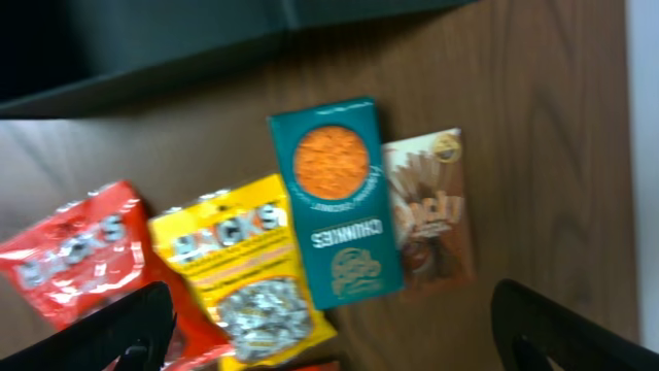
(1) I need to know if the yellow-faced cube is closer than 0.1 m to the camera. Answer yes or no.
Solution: I can't see the yellow-faced cube here.
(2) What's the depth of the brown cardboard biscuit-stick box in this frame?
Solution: About 0.299 m.
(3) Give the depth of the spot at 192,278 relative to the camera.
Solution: Roughly 0.272 m from the viewpoint.
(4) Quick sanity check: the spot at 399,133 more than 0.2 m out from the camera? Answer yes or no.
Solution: yes
